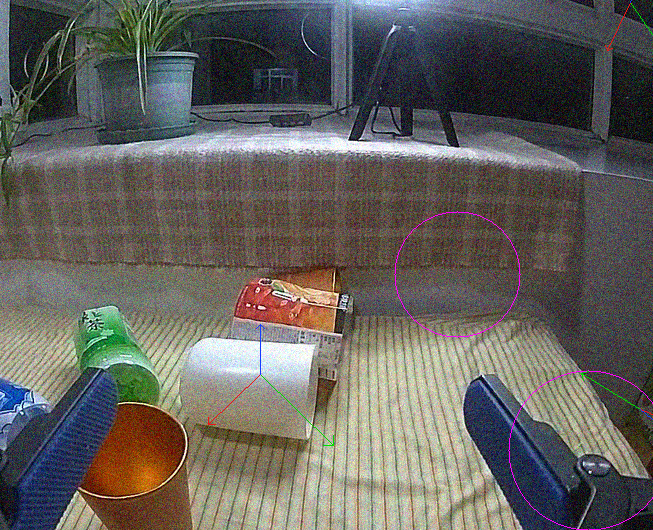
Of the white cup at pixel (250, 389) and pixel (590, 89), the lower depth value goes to the white cup at pixel (250, 389).
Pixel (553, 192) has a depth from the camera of 43.3 cm.
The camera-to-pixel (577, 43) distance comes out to 108.8 cm.
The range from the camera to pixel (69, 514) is 20.7 cm.
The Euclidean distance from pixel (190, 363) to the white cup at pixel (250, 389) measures 5.0 cm.
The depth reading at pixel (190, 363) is 28.9 cm.
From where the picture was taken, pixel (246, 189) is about 42.2 cm away.
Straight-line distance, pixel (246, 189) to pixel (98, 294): 24.0 cm.
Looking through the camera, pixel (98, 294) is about 47.2 cm away.
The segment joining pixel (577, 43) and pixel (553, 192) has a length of 110.3 cm.
